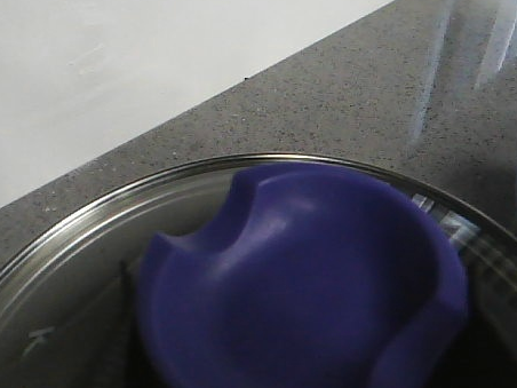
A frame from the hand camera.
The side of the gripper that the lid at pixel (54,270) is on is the left.
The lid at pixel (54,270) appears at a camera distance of 168 millimetres.
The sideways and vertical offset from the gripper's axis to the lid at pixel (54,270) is 73 millimetres left and 23 millimetres down.
